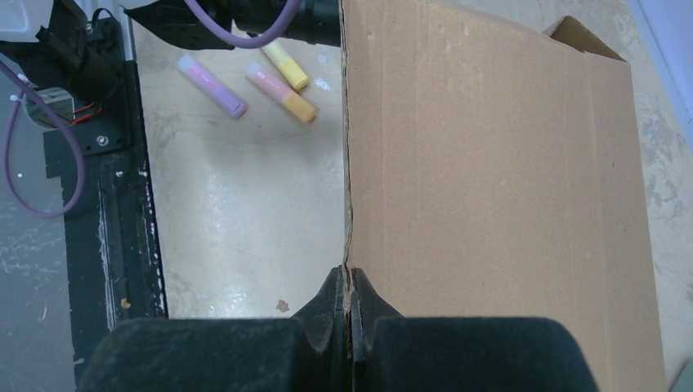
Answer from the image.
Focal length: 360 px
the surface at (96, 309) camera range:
42.7cm
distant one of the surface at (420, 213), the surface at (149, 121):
the surface at (149, 121)
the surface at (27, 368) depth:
41.7cm
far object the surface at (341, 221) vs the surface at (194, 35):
the surface at (341, 221)
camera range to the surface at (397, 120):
18.3cm
